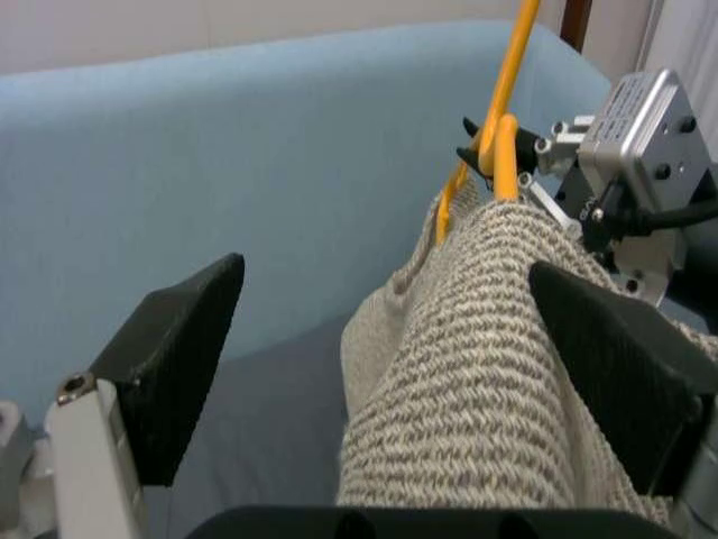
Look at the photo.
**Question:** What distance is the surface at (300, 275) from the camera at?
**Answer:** about 27.3 in

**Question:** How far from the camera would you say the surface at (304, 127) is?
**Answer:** about 23.7 in

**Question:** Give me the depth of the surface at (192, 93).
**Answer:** about 20.9 in

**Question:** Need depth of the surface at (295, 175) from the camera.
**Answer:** about 24.5 in

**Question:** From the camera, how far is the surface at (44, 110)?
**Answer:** about 18.6 in

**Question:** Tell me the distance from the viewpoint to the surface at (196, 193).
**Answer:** about 22.4 in

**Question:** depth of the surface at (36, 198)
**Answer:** about 19.2 in

